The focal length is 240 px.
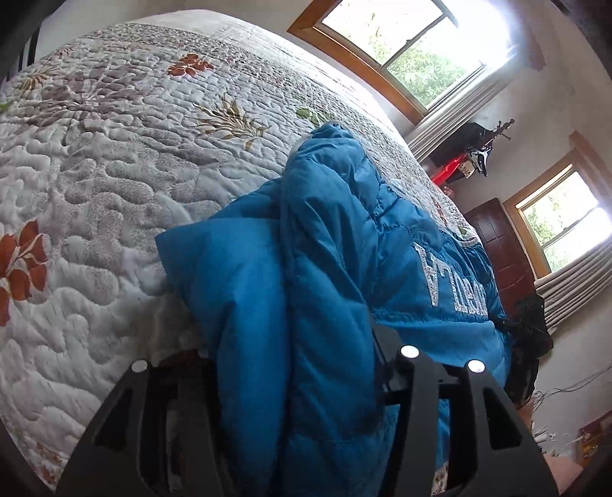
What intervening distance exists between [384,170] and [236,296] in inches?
15.26

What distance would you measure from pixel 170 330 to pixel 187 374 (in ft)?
0.139

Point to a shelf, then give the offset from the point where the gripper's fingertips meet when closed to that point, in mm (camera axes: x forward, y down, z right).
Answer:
(455, 168), offset (1965, -949, 1633)

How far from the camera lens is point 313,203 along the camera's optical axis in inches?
4.17

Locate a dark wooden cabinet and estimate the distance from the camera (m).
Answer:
(505, 252), 1.830 m

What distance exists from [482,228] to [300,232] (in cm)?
284.9

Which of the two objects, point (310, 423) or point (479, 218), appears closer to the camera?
point (310, 423)

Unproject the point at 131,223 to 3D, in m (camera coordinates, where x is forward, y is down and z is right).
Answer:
(0.108, -0.016, -0.102)

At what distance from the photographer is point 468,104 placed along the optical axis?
4.788ft

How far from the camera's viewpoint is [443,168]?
6.602 feet

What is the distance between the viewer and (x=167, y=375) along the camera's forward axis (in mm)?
65

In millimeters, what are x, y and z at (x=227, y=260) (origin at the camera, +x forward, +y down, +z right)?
(81, 3, -29)

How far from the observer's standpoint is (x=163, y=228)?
0.394 feet

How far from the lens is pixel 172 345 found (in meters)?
0.095

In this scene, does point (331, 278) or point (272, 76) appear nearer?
point (331, 278)

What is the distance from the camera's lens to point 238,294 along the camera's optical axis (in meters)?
0.074

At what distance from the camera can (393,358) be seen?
0.075 meters

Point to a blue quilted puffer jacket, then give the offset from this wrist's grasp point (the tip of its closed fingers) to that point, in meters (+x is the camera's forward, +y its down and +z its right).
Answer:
[306,291], offset (-0.046, -0.021, 0.000)

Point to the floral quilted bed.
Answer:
(115, 161)

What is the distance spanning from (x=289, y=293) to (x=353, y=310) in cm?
2.5

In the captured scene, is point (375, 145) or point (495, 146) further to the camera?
point (495, 146)
